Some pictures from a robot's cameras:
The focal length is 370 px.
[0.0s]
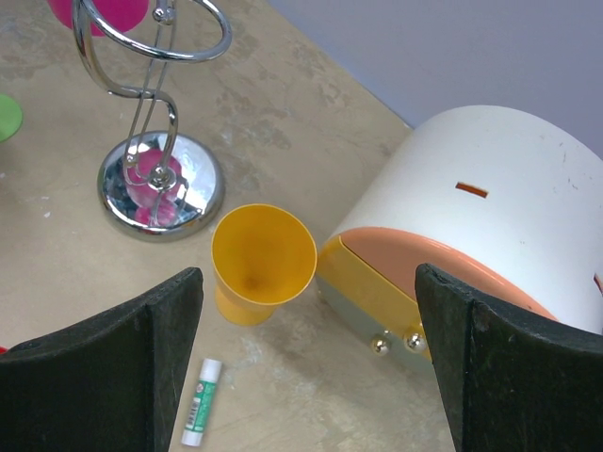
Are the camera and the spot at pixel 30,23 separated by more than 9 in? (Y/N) Y
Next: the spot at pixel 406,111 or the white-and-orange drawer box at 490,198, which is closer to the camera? white-and-orange drawer box at 490,198
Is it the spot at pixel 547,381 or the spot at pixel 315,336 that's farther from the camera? spot at pixel 315,336
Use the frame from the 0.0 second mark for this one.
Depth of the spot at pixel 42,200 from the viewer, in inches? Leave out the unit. 16.7
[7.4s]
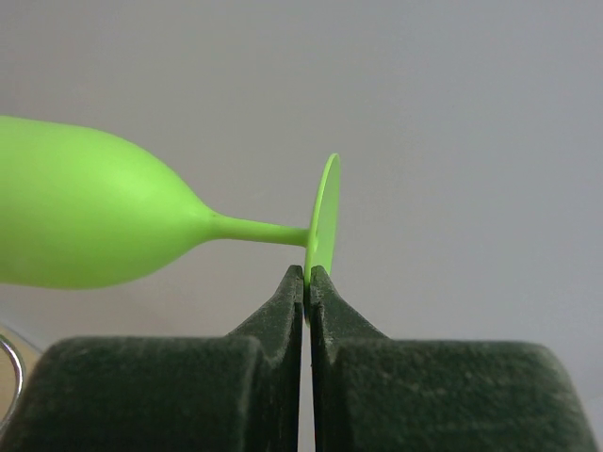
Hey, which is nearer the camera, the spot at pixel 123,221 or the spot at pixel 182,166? spot at pixel 123,221
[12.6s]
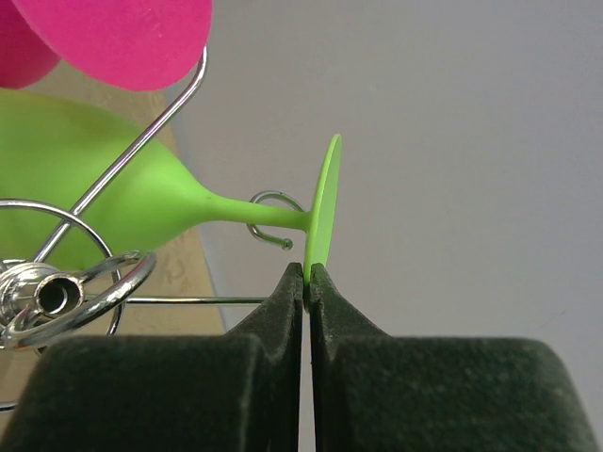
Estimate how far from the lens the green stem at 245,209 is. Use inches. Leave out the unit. 6.2
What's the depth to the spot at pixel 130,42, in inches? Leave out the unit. 4.7
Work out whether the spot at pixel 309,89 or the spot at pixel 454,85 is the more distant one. spot at pixel 309,89
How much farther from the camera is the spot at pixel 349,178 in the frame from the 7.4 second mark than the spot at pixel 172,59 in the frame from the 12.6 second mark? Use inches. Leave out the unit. 10.7
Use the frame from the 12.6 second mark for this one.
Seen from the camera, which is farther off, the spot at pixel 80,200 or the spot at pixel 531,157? spot at pixel 531,157
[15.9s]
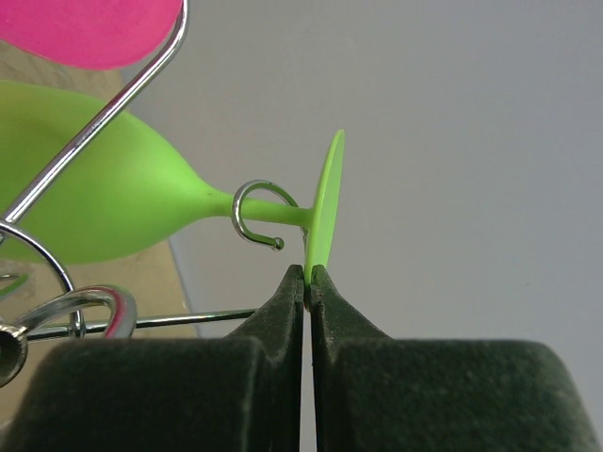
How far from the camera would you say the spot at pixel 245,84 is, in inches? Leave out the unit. 16.9
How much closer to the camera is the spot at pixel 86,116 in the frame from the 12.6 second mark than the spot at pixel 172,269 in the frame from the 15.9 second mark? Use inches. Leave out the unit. 14.9
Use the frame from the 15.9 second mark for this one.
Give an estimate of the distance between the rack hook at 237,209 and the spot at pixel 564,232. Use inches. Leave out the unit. 13.2
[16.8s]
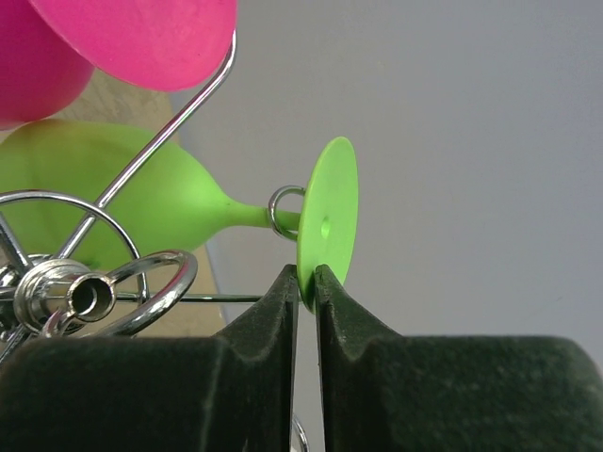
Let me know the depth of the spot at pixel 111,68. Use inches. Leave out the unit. 3.9
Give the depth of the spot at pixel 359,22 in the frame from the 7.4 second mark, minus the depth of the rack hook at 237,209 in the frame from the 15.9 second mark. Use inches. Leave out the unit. 7.2
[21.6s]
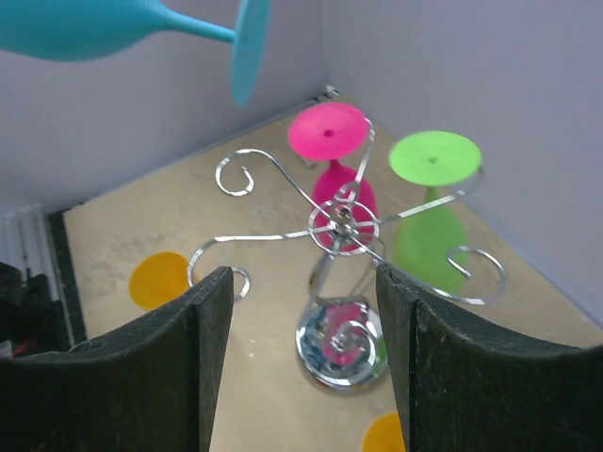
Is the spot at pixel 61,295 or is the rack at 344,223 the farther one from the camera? spot at pixel 61,295
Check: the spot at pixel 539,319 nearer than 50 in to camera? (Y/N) Y
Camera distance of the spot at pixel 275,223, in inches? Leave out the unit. 28.2
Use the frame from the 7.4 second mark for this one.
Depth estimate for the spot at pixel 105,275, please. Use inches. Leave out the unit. 6.4
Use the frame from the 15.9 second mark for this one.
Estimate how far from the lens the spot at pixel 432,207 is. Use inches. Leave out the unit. 15.2
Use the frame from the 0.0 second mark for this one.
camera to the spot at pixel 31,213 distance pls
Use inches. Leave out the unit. 16.4
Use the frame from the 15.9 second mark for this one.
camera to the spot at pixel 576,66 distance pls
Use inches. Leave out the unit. 12.1
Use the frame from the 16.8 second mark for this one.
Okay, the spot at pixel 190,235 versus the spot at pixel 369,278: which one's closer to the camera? spot at pixel 190,235
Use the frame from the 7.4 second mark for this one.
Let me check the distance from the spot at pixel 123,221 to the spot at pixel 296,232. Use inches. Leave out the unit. 2.8
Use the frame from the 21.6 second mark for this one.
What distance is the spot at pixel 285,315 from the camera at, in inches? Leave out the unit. 23.9
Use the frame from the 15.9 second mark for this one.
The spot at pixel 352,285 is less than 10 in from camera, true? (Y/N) N
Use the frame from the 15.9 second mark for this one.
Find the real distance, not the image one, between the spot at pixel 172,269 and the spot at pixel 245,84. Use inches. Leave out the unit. 10.9
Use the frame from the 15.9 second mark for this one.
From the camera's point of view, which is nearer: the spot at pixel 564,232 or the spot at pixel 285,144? spot at pixel 564,232
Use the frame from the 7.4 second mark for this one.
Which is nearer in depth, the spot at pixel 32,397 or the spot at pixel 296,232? spot at pixel 32,397
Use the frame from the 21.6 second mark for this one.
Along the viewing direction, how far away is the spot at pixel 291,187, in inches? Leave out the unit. 30.1
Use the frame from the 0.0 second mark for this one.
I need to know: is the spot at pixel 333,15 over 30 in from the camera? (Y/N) N
